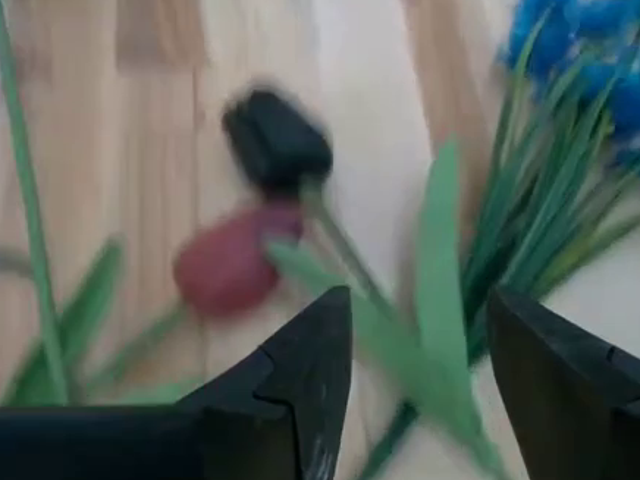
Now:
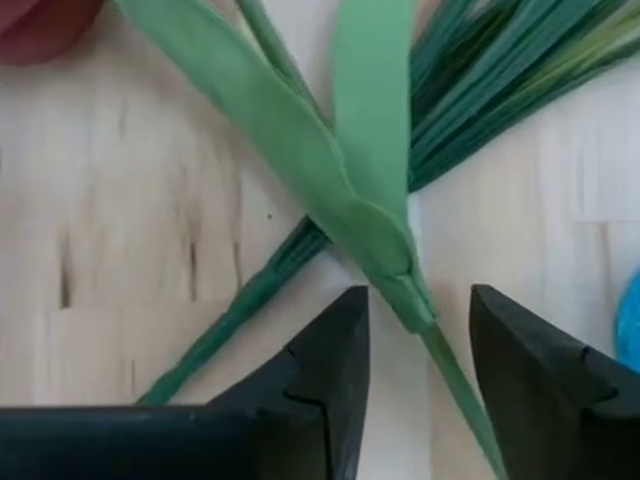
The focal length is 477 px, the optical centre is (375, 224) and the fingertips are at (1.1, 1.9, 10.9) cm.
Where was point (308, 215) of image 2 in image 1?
[406, 399]
